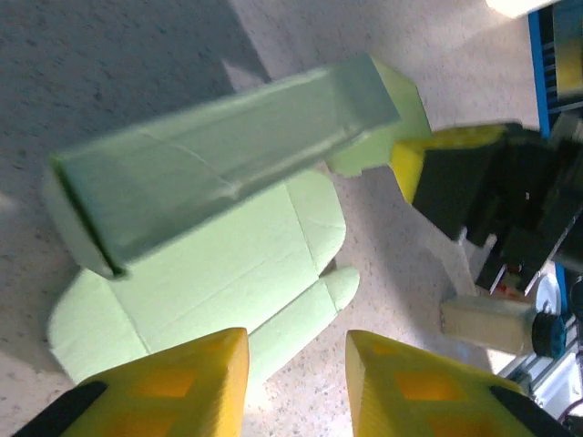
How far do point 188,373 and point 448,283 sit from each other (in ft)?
1.309

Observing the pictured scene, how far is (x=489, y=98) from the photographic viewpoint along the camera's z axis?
482mm

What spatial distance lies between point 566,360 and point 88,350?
2.406 feet

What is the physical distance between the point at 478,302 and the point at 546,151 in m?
0.259

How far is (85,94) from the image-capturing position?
20.4cm

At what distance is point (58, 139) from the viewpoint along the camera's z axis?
0.642ft

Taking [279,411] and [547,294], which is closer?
[279,411]

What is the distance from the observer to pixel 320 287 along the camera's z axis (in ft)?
0.983

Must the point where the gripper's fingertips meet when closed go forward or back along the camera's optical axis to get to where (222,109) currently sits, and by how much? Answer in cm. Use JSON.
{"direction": "forward", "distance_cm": 3.6}

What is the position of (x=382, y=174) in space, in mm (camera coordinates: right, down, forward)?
(89, -43, 349)

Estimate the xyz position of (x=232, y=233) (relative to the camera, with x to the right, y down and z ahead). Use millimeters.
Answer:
(-42, 11, 255)

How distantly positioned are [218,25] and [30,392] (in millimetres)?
255

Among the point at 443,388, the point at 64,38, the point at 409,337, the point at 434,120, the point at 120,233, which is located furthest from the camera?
the point at 434,120

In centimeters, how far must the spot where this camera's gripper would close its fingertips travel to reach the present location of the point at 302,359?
21.0

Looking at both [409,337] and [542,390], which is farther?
[542,390]

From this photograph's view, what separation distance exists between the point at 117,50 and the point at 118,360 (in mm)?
187

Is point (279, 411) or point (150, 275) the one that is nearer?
point (150, 275)

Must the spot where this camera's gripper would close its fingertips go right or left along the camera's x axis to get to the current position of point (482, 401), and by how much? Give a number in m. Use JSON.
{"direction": "right", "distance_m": 0.030}

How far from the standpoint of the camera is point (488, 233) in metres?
0.192

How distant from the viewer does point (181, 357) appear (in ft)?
0.238

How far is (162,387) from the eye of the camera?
0.234 feet

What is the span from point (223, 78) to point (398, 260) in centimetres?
23.7

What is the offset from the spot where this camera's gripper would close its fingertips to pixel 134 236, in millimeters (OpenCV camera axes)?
(-50, -29, 16)

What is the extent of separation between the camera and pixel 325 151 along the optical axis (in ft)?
0.499

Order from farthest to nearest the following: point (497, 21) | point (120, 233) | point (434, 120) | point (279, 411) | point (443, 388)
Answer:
point (497, 21)
point (434, 120)
point (279, 411)
point (120, 233)
point (443, 388)

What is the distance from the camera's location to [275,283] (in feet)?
0.898

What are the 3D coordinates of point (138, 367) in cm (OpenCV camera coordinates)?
(-3.0, 2.9, 6.9)
